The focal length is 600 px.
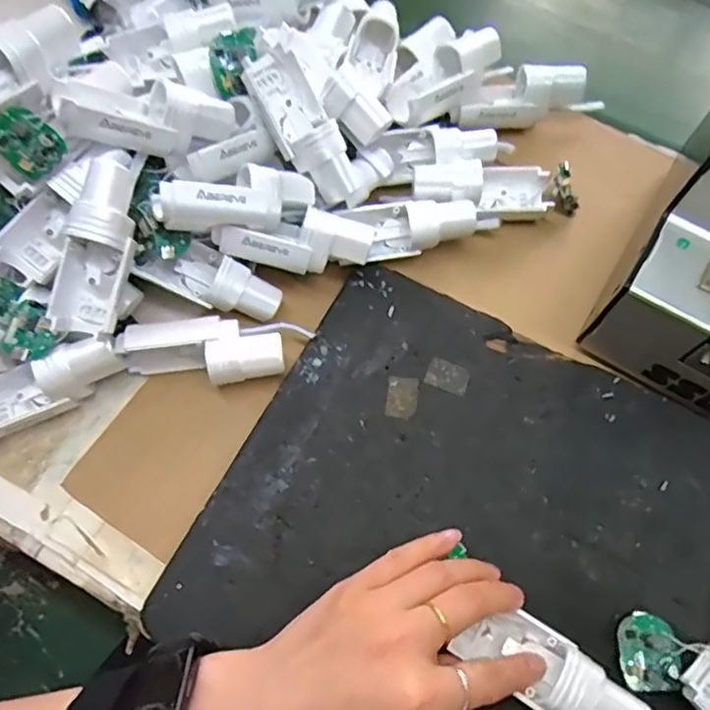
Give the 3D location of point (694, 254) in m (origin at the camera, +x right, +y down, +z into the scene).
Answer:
(0.176, -0.052, 0.311)

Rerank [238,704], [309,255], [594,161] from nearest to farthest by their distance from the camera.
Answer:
[238,704] < [309,255] < [594,161]

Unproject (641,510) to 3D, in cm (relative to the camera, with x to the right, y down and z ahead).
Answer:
(15.8, 8.6, 33.1)

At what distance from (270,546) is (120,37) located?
1.127ft

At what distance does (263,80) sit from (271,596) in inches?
11.44

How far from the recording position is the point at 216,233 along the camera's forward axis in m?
0.35

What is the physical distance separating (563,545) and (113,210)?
0.971 ft

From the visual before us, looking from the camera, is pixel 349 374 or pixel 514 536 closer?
pixel 514 536

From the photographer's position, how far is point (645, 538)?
0.32 m

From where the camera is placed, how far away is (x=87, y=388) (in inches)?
13.90

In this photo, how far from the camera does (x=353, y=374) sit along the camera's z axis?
0.36 m

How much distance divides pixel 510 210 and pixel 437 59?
0.12m

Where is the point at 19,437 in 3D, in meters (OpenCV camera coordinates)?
(-0.197, 0.048, 0.352)

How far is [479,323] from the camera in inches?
14.72

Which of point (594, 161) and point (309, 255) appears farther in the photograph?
point (594, 161)

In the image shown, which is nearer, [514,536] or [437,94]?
[514,536]

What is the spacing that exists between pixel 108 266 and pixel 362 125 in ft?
0.56

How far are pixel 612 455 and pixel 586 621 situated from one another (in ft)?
0.30

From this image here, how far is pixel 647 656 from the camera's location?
0.971 ft

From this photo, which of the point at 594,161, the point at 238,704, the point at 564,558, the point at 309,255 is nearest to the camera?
the point at 238,704

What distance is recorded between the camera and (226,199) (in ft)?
1.09

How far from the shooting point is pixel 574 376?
36.0 centimetres

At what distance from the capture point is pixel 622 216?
0.41m
